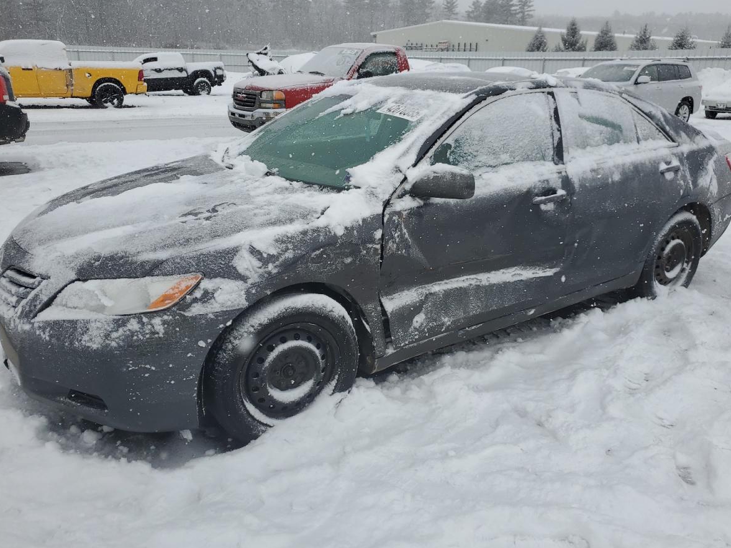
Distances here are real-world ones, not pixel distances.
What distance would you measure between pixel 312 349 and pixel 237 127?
29.9ft

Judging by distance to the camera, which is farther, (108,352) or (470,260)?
(470,260)

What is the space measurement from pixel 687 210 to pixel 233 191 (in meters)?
3.44

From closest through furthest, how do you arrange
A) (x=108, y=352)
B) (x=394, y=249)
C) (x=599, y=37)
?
1. (x=108, y=352)
2. (x=394, y=249)
3. (x=599, y=37)

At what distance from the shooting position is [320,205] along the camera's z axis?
2.86 meters

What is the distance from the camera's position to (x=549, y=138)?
3605 mm

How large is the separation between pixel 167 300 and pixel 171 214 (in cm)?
57

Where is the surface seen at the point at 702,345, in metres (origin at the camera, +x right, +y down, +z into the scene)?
(2.10, 0.44, 3.61)

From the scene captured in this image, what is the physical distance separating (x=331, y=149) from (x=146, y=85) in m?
19.2

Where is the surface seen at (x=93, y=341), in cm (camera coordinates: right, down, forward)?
(-112, 27, 242)

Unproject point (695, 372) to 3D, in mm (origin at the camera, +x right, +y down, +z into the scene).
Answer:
(1876, 561, 3302)

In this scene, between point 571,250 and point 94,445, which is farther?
point 571,250

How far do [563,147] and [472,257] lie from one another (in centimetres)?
103

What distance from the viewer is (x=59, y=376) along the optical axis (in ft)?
8.22

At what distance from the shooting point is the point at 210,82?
22076 millimetres

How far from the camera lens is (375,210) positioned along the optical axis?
2.88 metres

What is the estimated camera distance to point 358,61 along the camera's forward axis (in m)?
11.3

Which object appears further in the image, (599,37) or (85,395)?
(599,37)

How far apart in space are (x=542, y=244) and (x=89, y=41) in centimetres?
7648

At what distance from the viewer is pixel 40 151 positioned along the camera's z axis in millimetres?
9415

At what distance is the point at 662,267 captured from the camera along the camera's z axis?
172 inches

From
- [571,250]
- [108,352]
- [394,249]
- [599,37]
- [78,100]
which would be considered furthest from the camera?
[599,37]

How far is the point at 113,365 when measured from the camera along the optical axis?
2.43 meters
